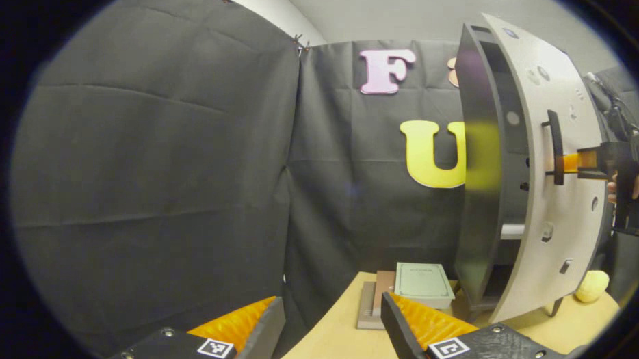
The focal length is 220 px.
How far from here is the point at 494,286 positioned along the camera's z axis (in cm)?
41.7

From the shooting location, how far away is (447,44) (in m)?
0.90

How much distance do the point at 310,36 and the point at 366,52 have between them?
4.763ft

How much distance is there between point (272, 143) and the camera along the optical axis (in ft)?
3.29

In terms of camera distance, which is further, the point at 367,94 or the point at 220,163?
the point at 367,94

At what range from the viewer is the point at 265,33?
2.977 feet

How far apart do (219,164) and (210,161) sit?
43 millimetres

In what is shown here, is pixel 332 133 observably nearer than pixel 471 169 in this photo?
No

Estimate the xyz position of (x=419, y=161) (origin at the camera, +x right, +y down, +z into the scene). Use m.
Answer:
(0.435, -0.092, 0.880)

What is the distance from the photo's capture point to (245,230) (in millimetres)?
822

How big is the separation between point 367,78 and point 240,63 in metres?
0.65

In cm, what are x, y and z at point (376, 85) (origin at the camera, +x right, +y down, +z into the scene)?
(28.9, -55.8, 101.7)

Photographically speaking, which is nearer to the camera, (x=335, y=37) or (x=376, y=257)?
(x=376, y=257)

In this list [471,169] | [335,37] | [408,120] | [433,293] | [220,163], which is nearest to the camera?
[433,293]

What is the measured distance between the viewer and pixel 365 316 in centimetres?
52.0

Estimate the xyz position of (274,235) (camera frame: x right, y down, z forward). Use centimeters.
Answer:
(-21.4, 29.4, 97.3)

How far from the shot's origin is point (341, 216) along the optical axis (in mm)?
1028

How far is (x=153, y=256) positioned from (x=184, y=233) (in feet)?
0.47

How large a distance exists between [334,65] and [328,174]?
2.365 feet

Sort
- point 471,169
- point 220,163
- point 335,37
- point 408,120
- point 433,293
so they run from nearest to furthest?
1. point 433,293
2. point 471,169
3. point 220,163
4. point 408,120
5. point 335,37

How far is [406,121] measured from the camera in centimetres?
94.0

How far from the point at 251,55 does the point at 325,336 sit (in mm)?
1269

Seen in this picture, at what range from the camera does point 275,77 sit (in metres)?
1.01
